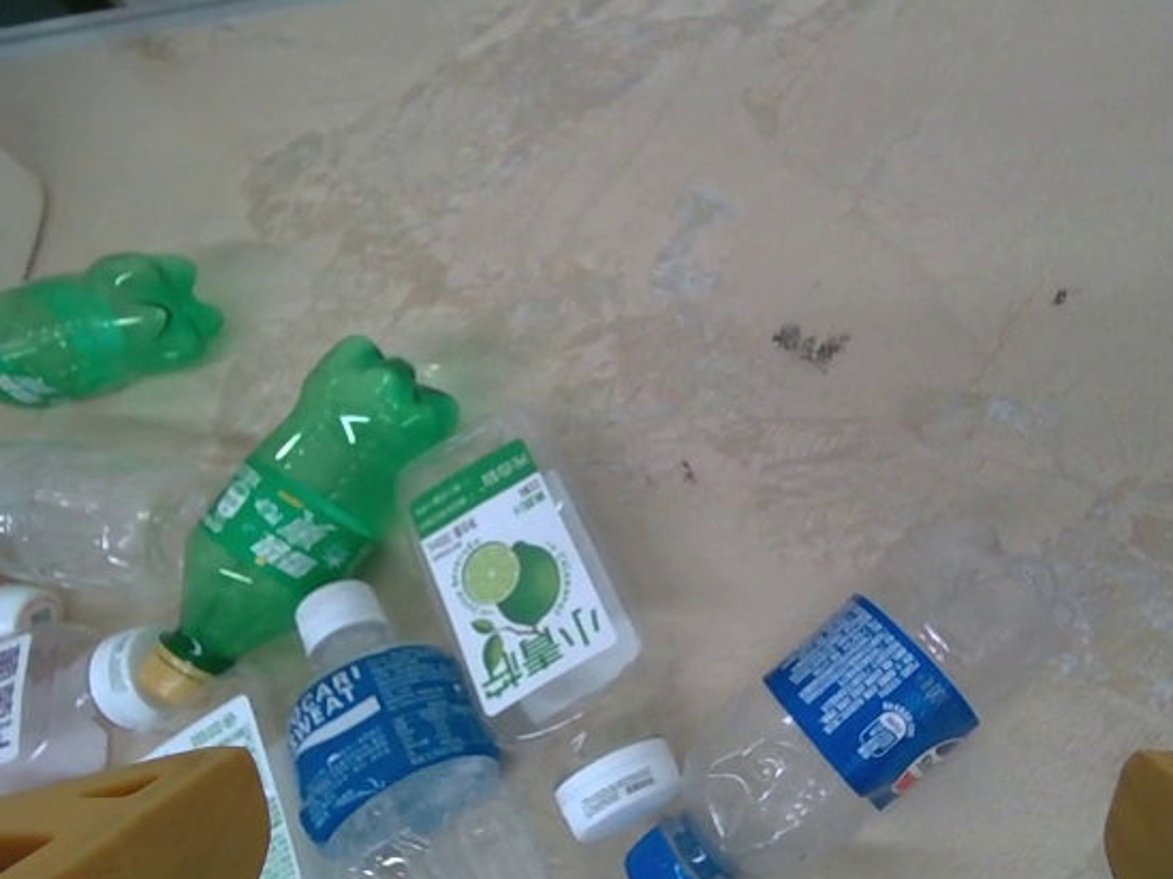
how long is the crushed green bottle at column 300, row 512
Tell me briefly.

About 0.142 m, I think.

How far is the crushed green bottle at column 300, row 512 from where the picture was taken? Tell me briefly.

I'd estimate 0.320 m.

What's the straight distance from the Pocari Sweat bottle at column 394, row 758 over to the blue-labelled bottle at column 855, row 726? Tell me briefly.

They're about 0.143 m apart.

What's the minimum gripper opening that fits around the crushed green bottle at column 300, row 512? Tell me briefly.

Probably around 0.058 m.

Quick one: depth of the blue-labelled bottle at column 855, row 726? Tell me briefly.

Looks like 0.238 m.

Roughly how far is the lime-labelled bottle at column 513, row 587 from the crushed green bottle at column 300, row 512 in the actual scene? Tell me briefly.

roughly 0.092 m

